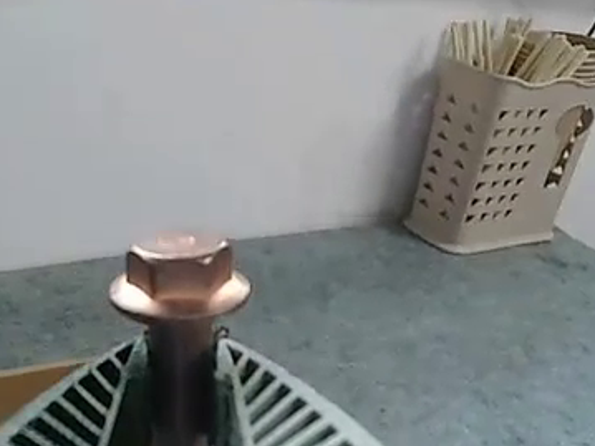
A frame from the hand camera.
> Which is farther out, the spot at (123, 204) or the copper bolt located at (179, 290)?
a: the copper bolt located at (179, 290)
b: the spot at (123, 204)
b
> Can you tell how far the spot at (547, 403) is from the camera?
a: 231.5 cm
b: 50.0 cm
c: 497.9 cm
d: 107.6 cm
b
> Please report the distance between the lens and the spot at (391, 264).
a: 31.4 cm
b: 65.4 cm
b
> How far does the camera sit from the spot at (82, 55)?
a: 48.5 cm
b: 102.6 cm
a
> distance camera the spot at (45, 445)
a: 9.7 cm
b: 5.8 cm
a
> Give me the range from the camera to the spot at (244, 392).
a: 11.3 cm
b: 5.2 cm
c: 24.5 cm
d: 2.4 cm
a
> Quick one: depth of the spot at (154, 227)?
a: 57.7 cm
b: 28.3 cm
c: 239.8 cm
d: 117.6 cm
a
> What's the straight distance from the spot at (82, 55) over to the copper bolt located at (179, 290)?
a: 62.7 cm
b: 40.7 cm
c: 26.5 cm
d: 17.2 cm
b
